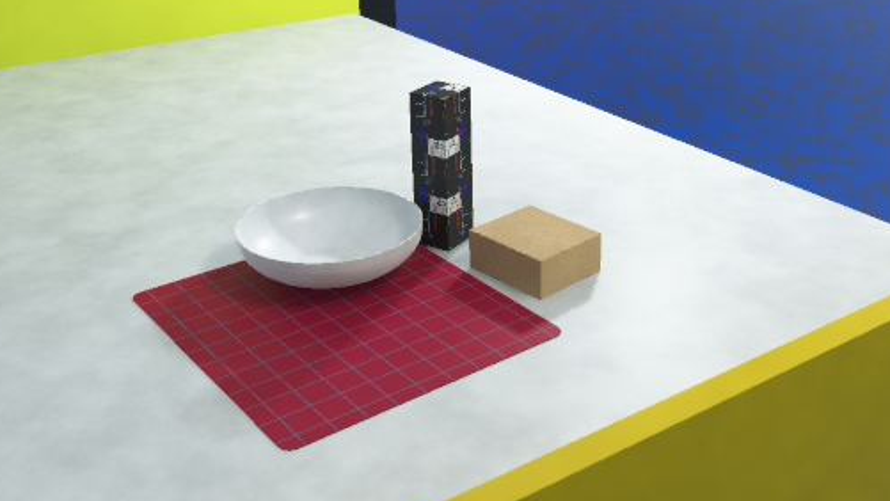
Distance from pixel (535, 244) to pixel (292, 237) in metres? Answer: 0.273
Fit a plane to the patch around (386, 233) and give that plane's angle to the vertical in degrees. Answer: 57
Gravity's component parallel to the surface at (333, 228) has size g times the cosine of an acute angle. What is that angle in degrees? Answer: 58
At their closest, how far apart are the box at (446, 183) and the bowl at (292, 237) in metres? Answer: 0.006
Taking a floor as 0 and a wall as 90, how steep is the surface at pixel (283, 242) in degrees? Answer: 31
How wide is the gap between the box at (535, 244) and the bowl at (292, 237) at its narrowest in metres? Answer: 0.047
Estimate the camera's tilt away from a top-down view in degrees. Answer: 64
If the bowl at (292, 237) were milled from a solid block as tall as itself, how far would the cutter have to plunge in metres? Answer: 0.051
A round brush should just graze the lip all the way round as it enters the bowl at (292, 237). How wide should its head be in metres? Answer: 0.186
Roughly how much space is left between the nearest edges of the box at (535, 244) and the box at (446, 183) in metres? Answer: 0.041
